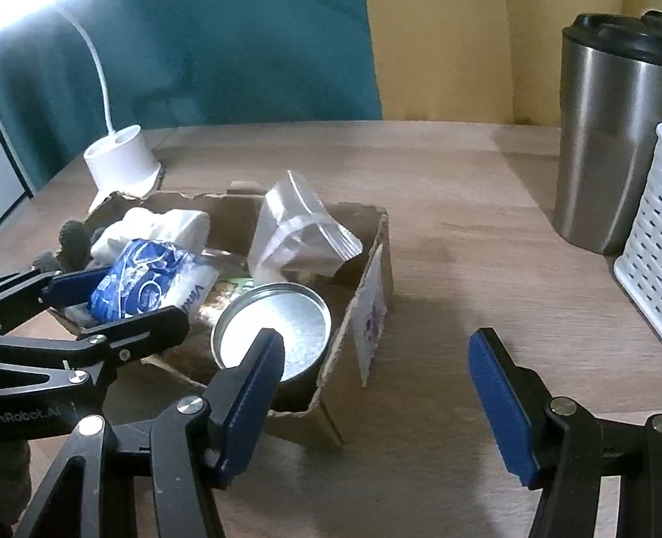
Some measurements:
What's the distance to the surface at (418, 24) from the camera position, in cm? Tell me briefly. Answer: In camera coordinates, the surface at (418, 24) has a depth of 31.4 cm.
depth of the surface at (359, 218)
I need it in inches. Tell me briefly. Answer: The estimated depth of the surface at (359, 218) from the camera is 8.0 in.
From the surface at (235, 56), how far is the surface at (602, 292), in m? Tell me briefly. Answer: As the crow flies, the surface at (235, 56) to the surface at (602, 292) is 0.488 m.
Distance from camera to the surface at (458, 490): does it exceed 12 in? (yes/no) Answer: no
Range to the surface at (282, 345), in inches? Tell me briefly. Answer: In this image, the depth of the surface at (282, 345) is roughly 4.7 in.
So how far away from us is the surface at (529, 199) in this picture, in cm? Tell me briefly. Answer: The surface at (529, 199) has a depth from the camera of 27.7 cm.
